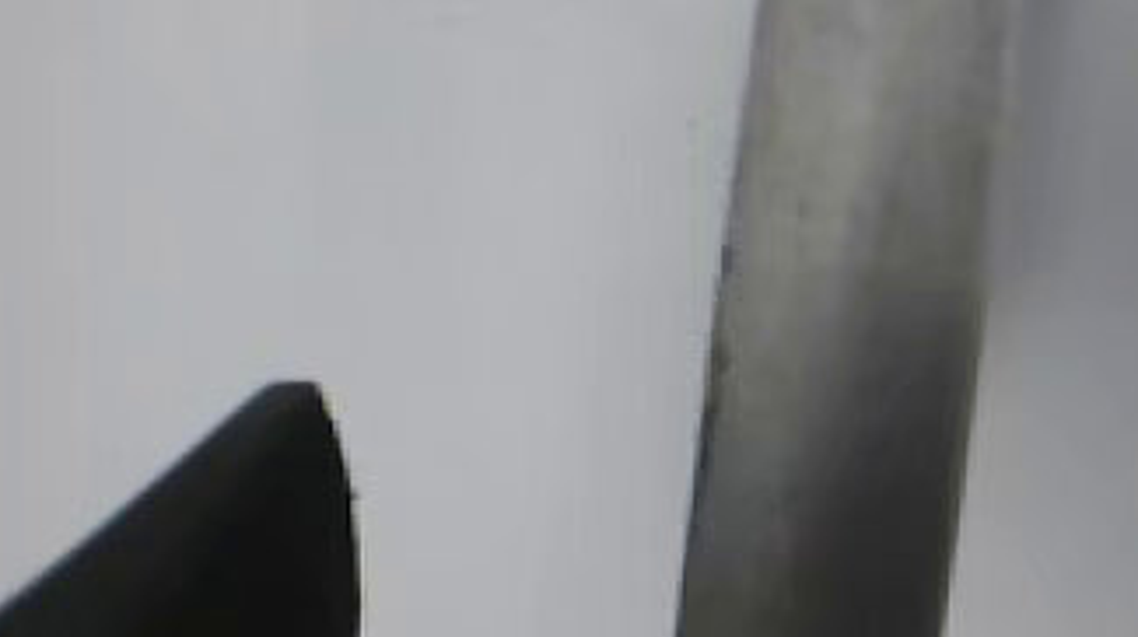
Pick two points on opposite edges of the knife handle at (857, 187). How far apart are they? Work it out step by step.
Real span ≈ 1.7 cm
Endpoints: (737, 170), (990, 206)
Apparent span = sqrt((990 - 737)^2 + (206 - 170)^2) = 256 px
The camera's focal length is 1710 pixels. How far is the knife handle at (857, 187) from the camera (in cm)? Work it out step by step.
Distance from the camera = focal length * real span / apparent span = 1710 * 1.7 / 256 = 11.4 cm
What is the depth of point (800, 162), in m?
0.110
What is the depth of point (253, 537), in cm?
10.0
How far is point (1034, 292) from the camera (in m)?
0.269
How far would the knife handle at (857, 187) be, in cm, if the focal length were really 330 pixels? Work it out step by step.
Distance from the camera = focal length * real span / apparent span = 330 * 1.7 / 256 = 2.2 cm
